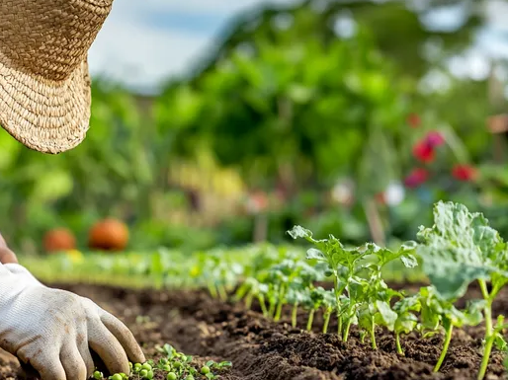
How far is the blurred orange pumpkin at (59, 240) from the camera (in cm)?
869.5
